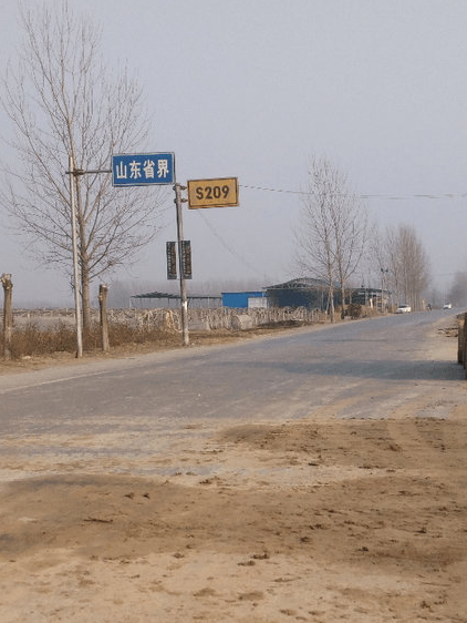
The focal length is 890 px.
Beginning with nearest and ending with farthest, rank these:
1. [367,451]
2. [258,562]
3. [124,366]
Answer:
[258,562] < [367,451] < [124,366]

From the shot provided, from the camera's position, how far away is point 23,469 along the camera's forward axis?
852 cm

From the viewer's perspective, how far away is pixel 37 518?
6587 millimetres

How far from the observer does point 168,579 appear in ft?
16.6

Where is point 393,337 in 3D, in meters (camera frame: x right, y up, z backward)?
(6.36, -1.04, -34.94)

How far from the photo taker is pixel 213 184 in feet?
126

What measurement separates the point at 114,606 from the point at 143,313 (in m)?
47.6

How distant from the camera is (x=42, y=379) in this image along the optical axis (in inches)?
735

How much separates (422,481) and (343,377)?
9948 mm

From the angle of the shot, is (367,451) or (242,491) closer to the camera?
(242,491)

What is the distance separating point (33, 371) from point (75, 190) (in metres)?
9.15

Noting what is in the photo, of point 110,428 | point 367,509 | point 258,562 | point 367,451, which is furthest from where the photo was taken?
point 110,428

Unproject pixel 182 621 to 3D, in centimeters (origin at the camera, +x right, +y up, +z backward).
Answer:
(-26, -156, -437)

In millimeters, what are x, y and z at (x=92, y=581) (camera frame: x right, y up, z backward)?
(-816, -1556, -5058)

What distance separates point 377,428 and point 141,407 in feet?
13.1

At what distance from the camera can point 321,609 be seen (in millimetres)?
4494

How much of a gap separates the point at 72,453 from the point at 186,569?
4340 mm

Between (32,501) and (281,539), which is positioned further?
(32,501)

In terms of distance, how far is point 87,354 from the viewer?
29387 mm

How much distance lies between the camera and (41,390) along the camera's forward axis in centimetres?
1615

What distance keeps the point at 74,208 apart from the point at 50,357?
4.71m

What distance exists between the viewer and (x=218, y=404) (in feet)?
44.6

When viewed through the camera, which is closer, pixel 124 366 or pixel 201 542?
pixel 201 542
